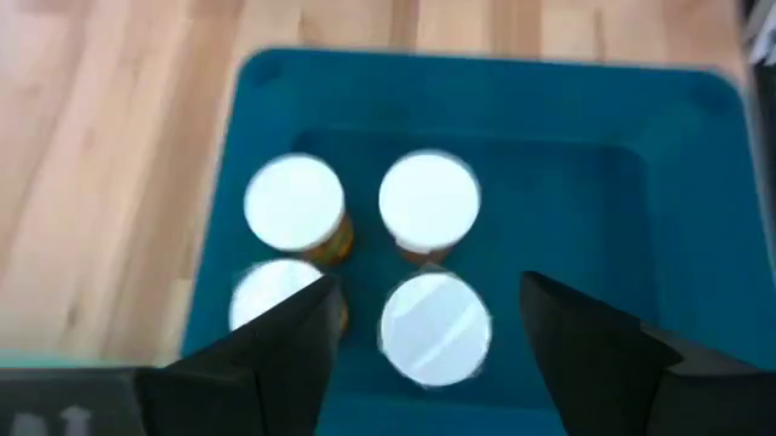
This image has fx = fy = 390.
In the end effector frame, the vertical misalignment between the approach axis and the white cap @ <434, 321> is 4 centimeters down.
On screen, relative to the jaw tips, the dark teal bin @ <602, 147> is higher.
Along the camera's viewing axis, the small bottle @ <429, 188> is 18 centimeters out.
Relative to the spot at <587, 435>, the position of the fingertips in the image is higher.
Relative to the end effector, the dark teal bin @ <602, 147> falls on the right.
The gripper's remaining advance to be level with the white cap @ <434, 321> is 4 centimeters.
